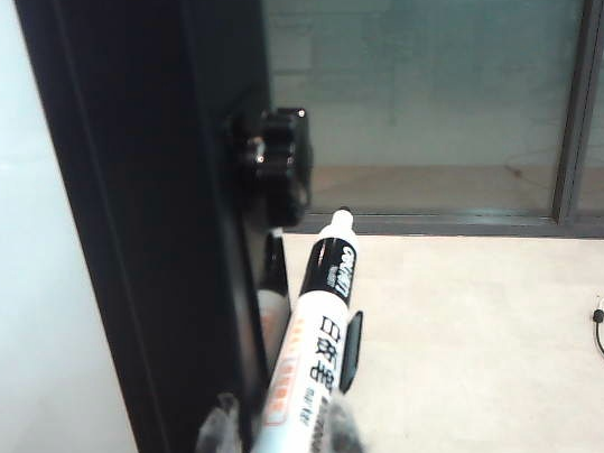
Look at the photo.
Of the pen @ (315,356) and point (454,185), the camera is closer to the pen @ (315,356).
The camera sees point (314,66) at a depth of 1.5 m.
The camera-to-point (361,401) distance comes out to 1.2 m.
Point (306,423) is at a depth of 0.1 m.
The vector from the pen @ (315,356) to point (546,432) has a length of 1.2 m.
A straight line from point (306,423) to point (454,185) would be 1.6 m long.
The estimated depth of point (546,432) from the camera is 1.1 m.
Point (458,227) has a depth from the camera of 1.8 m.
